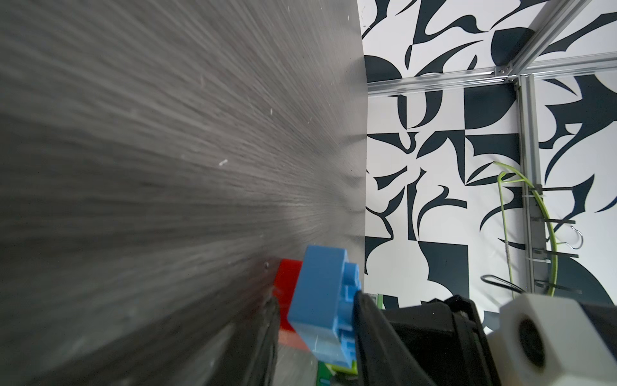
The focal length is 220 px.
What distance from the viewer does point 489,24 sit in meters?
0.509

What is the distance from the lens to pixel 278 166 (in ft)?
0.371

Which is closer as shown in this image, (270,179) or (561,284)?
(270,179)

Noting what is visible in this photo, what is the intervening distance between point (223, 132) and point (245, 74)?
26mm

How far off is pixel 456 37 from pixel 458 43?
0.029m

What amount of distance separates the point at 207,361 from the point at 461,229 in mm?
734

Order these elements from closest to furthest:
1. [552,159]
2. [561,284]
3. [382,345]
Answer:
[382,345], [561,284], [552,159]

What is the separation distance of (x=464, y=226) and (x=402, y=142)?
29.9 cm

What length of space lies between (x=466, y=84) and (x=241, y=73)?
32.39 inches

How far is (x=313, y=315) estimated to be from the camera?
0.081 m

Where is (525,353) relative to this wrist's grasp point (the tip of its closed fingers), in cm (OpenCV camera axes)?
(10.5, 2.8, 1.2)

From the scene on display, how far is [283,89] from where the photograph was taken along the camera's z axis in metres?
0.116

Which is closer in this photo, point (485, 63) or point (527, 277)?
point (527, 277)

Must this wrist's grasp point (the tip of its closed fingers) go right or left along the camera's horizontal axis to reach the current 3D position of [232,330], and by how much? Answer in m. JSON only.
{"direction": "left", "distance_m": 0.031}

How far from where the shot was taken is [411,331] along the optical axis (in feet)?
0.497

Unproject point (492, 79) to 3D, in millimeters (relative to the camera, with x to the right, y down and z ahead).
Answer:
(535, -299, 647)

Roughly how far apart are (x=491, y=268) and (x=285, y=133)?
28.91 inches

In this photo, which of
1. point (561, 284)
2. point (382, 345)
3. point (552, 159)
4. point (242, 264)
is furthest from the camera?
point (552, 159)

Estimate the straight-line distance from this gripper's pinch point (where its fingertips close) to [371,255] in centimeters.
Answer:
65.2

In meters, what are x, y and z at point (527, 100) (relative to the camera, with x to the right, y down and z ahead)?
(0.602, -0.224, 0.608)

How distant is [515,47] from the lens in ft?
1.864

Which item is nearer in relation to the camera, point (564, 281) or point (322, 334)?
point (322, 334)

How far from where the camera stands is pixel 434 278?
0.636 meters

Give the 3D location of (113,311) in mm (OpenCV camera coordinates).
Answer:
(-41, 24, 44)

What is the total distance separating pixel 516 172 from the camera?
1.950 ft

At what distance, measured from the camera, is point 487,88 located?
0.666m

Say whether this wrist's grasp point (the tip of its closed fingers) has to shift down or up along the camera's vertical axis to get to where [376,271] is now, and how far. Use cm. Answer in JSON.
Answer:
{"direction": "down", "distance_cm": 20.6}
